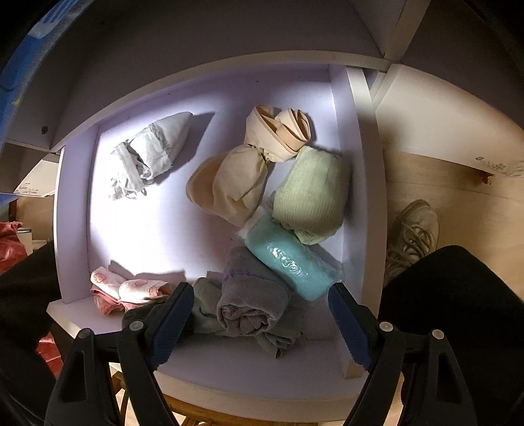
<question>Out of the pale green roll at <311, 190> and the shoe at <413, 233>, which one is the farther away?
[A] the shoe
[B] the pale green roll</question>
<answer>[A]</answer>
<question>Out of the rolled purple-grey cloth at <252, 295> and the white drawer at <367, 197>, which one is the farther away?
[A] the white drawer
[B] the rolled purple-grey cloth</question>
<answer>[B]</answer>
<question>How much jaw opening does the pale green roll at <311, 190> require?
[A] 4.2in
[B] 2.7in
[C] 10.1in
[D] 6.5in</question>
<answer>[B]</answer>
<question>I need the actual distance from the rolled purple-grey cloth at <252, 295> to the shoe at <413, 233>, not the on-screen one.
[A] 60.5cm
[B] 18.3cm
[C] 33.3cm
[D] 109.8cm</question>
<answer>[C]</answer>
